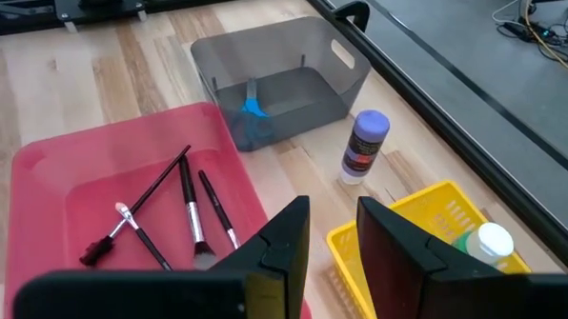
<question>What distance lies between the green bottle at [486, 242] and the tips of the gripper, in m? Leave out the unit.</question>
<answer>0.186</answer>
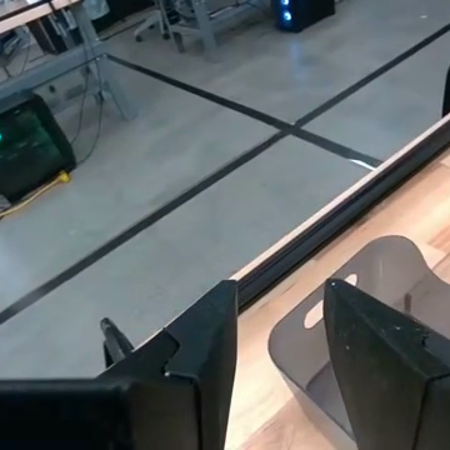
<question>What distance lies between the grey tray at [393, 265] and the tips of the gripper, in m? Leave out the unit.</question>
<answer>0.224</answer>
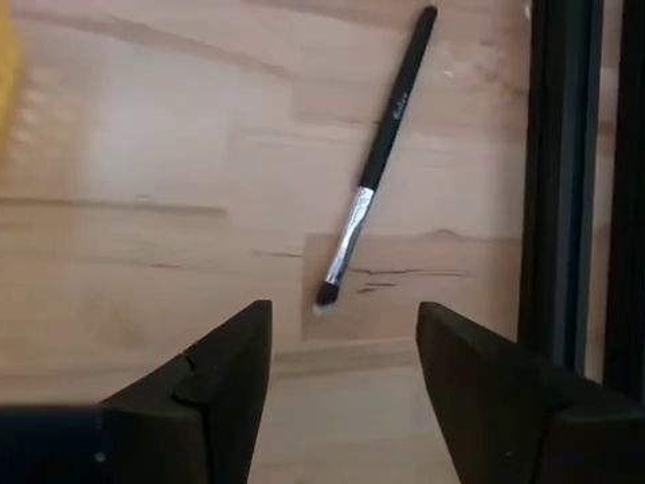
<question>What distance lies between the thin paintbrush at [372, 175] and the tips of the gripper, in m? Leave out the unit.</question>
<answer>0.086</answer>
